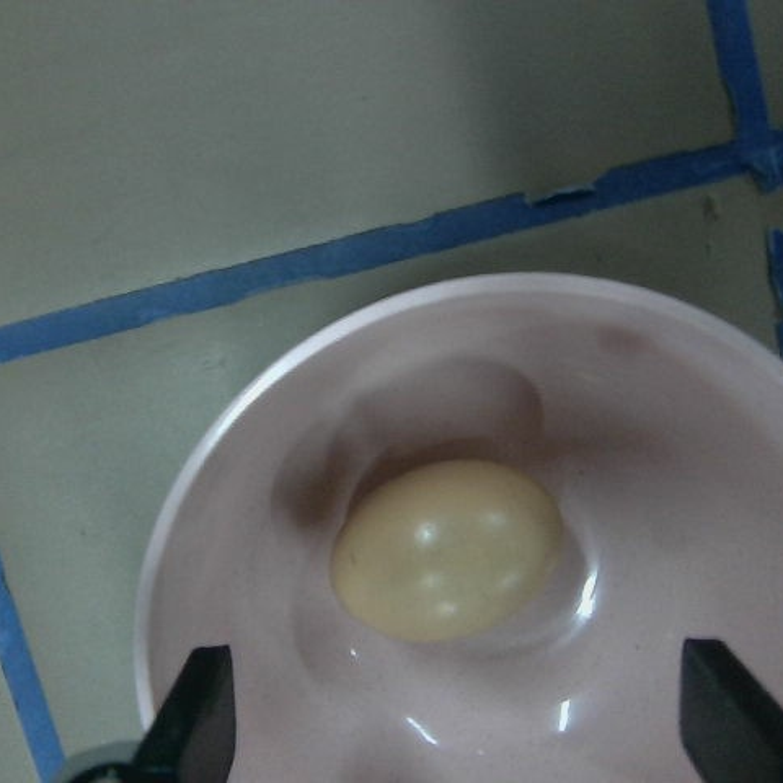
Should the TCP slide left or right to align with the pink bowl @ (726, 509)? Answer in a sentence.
Measured against the claw, the pink bowl @ (726, 509) lies right.
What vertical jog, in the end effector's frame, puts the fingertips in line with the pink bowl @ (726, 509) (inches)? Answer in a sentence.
The up/down move of the end effector in its own frame that lines it up with the pink bowl @ (726, 509) is 1.1 in up.
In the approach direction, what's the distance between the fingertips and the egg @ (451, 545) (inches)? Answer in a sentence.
For the fingertips to be even with the egg @ (451, 545), the arm must advance 0.8 in.
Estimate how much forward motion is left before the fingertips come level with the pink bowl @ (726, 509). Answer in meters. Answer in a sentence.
The approach depth from the fingertips to the pink bowl @ (726, 509) is about 0.022 m.
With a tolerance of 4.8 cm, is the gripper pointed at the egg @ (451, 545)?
yes
